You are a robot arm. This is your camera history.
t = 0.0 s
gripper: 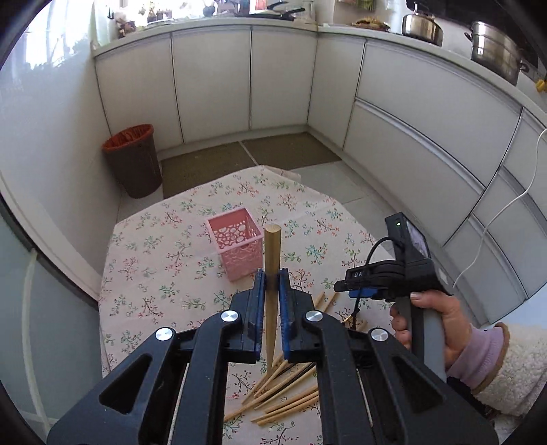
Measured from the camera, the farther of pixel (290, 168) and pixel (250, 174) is pixel (290, 168).
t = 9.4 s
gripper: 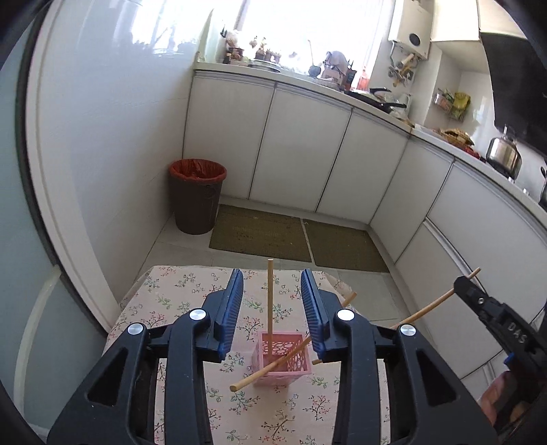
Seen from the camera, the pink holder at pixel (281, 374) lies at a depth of 244 mm.
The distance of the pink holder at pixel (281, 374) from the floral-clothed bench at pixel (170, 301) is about 280 mm.
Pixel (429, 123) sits 1101 mm from the camera.
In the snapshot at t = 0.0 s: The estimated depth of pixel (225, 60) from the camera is 806 mm.
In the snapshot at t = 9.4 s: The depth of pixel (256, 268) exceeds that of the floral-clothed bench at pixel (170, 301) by 504 mm.
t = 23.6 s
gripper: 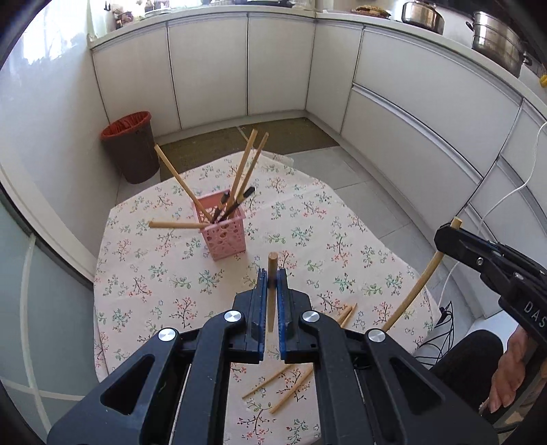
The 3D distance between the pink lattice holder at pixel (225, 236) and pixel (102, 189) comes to 757 mm.
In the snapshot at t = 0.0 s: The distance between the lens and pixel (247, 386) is 249 mm.
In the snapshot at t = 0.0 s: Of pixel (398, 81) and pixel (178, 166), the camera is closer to pixel (398, 81).
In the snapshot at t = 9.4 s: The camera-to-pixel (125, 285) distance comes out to 589 mm.
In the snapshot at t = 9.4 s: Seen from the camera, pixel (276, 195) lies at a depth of 1184 mm.
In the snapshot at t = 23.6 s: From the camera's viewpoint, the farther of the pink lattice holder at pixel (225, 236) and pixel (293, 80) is pixel (293, 80).
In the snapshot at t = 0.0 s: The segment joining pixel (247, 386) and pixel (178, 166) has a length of 1090 mm.
